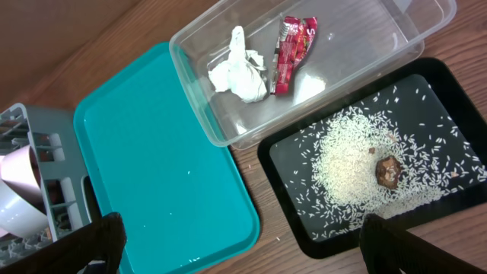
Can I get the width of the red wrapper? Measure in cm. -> Best guess: 4.3 cm.
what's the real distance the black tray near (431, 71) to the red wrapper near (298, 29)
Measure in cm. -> I'd say 19.2 cm.
